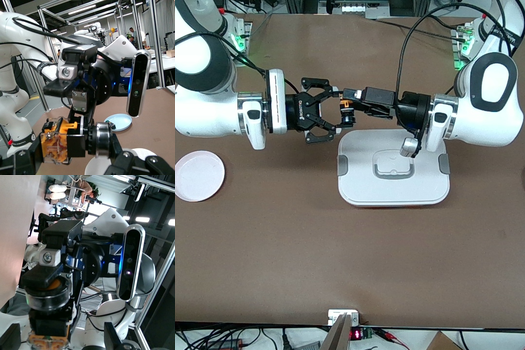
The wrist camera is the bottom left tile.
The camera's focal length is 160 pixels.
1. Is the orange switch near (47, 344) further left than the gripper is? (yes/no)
yes
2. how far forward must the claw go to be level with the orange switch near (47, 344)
1.5 cm along the approach axis.
